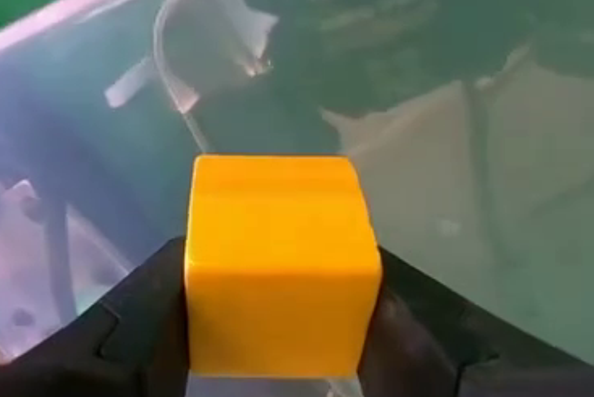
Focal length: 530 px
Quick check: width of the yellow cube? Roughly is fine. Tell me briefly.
3 cm wide.
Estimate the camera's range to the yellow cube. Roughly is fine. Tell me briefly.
About 8 cm from the camera.
